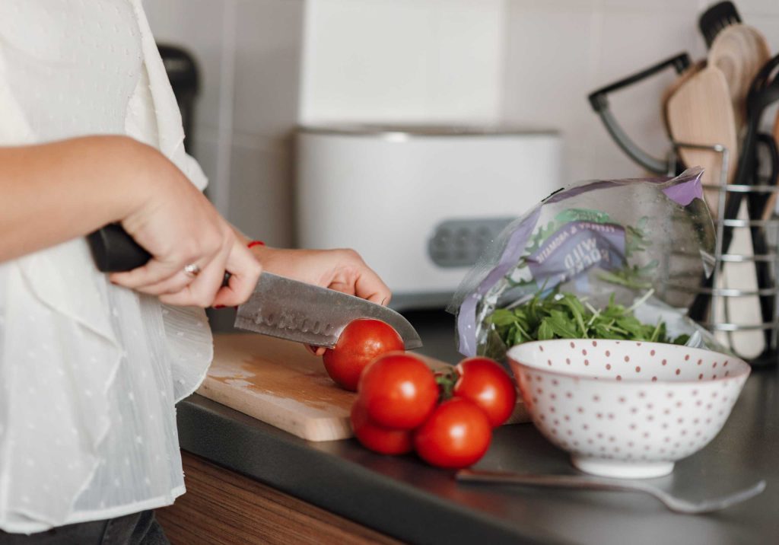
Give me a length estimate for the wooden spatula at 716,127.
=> ~0.26 m
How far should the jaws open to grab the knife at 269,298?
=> ~0.04 m
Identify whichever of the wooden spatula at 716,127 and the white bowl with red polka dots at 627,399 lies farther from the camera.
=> The wooden spatula
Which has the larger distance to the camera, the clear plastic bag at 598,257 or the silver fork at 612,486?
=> The clear plastic bag
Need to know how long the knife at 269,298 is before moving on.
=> ~0.26 m
